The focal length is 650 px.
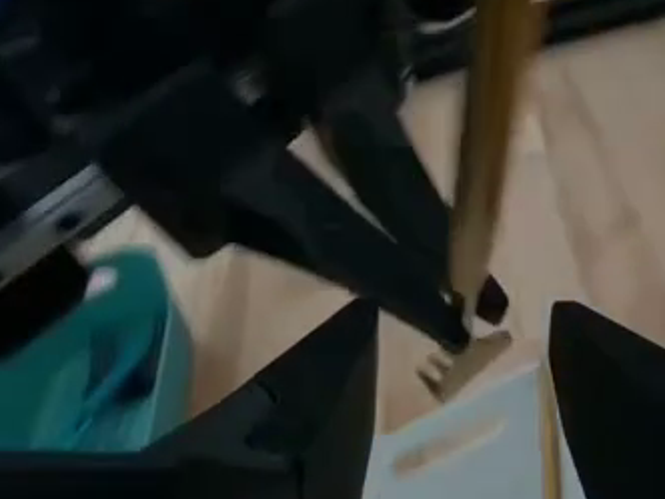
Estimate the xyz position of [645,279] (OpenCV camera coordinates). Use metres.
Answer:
(0.202, 0.020, 0.396)

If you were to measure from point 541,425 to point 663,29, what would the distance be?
1.596 feet

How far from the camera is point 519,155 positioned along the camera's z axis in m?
0.53

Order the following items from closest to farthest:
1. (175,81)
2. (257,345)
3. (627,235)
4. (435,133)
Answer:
(175,81)
(627,235)
(257,345)
(435,133)

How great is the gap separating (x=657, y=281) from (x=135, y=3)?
1.195ft

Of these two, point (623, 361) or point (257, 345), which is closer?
point (623, 361)

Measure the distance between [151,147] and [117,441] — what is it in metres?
0.38

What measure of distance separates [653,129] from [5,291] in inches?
19.33

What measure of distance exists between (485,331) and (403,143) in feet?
0.14

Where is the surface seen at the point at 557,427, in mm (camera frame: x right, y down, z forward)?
(98, 78, 275)

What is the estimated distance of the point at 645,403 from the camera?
0.07 metres

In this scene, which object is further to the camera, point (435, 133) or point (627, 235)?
point (435, 133)

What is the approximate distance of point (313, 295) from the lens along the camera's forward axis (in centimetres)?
50.0

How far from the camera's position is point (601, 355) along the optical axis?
0.08 m

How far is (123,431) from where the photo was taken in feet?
1.52

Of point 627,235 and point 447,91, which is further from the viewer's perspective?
point 447,91

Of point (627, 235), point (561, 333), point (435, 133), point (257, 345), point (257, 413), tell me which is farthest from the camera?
point (435, 133)

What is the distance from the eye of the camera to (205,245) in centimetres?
15.1

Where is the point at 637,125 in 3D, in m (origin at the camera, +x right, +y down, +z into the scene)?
(0.252, -0.102, 0.504)

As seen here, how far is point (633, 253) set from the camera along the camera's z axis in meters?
0.41

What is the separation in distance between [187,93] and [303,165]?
26 millimetres

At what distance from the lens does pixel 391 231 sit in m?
0.14

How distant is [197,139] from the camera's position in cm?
12.7
